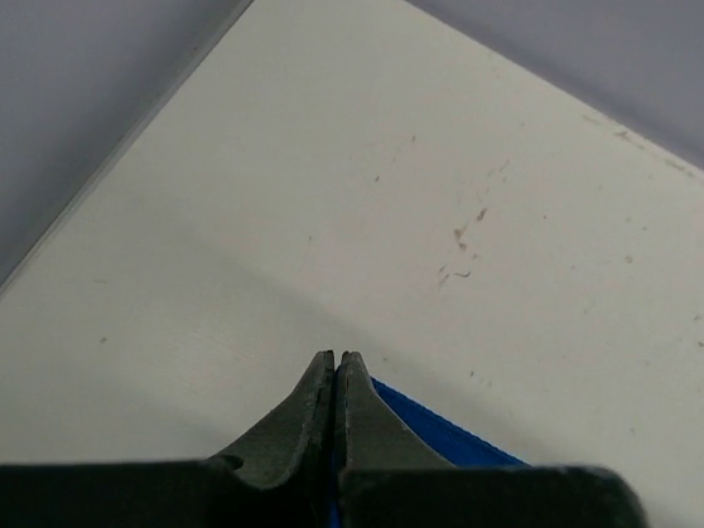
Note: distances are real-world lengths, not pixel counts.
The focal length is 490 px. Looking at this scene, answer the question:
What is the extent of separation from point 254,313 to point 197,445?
4.30 inches

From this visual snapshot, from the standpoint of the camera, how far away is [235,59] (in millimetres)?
487

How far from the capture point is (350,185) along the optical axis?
46.1cm

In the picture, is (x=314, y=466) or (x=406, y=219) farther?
(x=406, y=219)

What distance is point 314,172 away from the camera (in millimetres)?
460

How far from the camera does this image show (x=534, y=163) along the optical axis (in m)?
0.508

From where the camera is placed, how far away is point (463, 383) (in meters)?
0.416

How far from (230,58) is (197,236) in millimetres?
190

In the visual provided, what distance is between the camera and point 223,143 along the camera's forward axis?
45.4cm

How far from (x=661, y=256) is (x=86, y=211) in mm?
550

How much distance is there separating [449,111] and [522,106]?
0.286 feet

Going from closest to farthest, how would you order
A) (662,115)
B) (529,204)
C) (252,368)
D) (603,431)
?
(252,368)
(603,431)
(529,204)
(662,115)

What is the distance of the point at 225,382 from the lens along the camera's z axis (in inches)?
15.14

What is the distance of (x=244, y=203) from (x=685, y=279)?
1.474 feet

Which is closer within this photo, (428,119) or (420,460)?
(420,460)

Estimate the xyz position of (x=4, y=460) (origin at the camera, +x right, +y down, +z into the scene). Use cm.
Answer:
(-24.2, 13.7, 34.3)

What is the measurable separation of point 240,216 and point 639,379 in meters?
0.396

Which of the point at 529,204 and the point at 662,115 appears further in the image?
the point at 662,115

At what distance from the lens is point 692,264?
501 millimetres

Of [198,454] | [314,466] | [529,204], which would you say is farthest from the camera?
[529,204]

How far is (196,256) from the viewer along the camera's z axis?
41.5 centimetres

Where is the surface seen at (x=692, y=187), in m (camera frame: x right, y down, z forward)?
(0.382, -0.087, 0.536)

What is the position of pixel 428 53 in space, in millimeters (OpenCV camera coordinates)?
(83, -227, 533)
